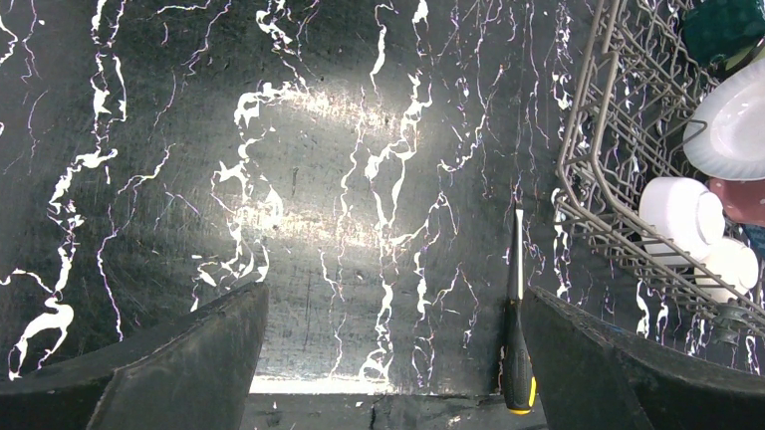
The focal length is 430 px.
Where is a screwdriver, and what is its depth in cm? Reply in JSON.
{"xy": [517, 373], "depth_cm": 38.6}
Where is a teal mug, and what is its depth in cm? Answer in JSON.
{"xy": [725, 24], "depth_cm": 55.3}
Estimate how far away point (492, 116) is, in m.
0.426
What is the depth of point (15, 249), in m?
0.247
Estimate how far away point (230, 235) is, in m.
0.303
